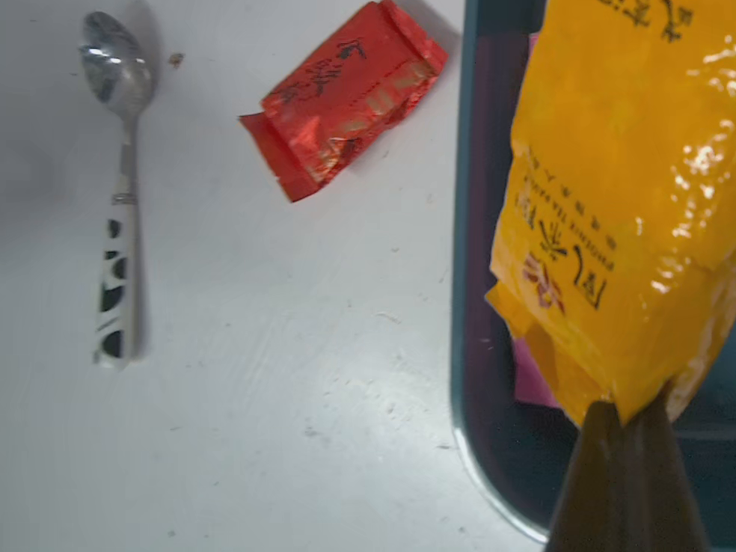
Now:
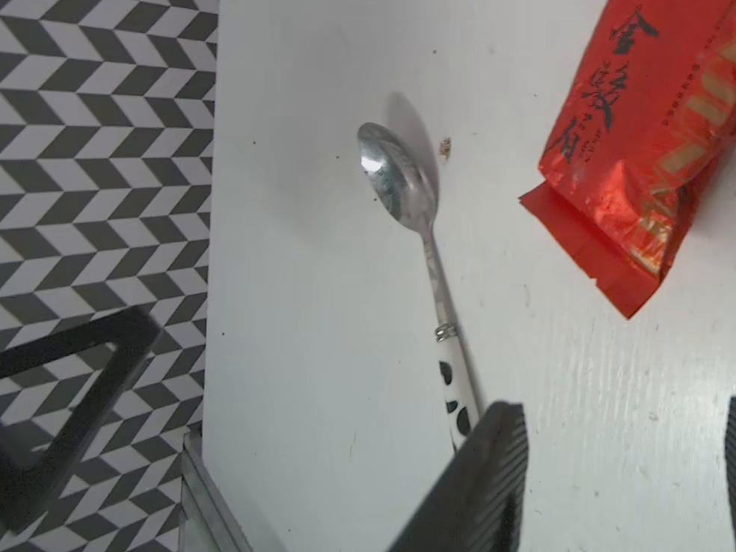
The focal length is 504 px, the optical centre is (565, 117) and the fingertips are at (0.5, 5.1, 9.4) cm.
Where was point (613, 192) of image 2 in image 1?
[307, 132]
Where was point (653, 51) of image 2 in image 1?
[359, 65]
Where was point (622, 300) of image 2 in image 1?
[291, 192]
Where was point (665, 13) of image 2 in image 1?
[372, 48]
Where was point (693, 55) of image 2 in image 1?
[378, 77]
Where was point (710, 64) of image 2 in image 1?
[384, 85]
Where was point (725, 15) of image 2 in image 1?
[401, 64]
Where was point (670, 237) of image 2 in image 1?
[333, 165]
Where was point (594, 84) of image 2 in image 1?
[317, 68]
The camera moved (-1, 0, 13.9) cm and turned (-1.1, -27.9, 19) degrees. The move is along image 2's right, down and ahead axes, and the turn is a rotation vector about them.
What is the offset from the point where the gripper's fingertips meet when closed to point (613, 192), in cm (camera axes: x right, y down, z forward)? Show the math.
Match in image 1: (307, 132)
Lens distortion: small, but non-square pixels can throw off triangulation
Depth: about 13.7 cm
Right of the camera = (x - centre x) * depth / focal length = (613 - 565) * 13.7 / 504 = 1.3 cm
Down from the camera = (y - centre y) * depth / focal length = (192 - 117) * 13.7 / 504 = 2.0 cm
Offset = (right, down, depth) - fingertips = (1.3, 2.0, 13.7) - (0.5, 5.1, 9.4) = (0.8, -3.1, 4.3) cm
Between the fingers? no
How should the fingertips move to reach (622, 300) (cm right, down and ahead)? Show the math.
Match in image 1: (291, 192)
Lens distortion: small, but non-square pixels can throw off triangulation
Depth: about 13.5 cm
Right of the camera: about 1.5 cm
Down from the camera: about 4.6 cm
Offset = (right, down, depth) - fingertips = (1.5, 4.6, 13.5) - (0.5, 5.1, 9.4) = (1.0, -0.5, 4.1) cm
Between the fingers? no
